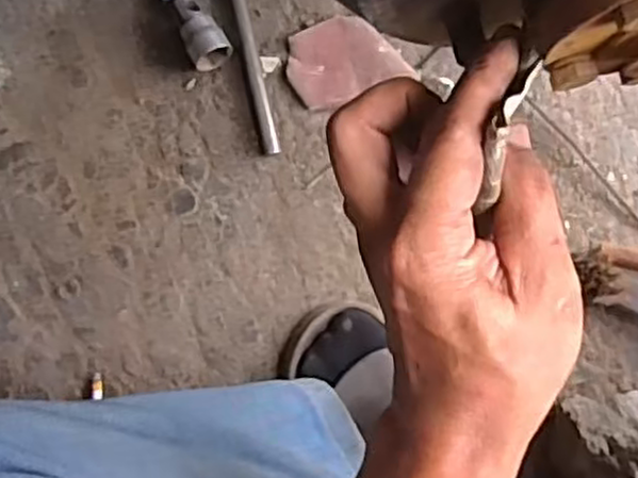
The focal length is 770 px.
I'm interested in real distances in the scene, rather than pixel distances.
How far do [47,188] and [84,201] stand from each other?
0.118 feet

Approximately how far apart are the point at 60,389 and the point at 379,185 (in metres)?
0.49

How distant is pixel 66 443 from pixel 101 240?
0.34 m

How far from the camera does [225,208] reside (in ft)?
2.23

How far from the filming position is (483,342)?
10.48 inches

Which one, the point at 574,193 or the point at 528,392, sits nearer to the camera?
the point at 528,392

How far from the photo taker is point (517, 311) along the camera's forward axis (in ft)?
0.88

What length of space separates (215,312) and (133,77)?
0.22 meters

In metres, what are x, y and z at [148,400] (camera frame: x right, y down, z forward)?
(-0.100, 0.094, 0.462)

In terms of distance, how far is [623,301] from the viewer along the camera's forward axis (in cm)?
62.8

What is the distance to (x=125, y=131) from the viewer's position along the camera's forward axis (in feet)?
2.25

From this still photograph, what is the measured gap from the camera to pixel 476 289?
0.873ft

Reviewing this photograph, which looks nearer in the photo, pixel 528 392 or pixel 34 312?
pixel 528 392

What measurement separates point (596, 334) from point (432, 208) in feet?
1.43

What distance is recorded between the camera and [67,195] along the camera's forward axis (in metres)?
0.69

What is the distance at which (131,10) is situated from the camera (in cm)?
68.5

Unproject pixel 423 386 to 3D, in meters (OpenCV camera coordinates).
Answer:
(0.038, 0.053, 0.287)

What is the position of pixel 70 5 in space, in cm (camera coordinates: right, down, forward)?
(-22.8, -21.5, 69.0)

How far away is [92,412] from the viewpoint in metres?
0.42

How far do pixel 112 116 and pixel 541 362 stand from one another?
511 mm
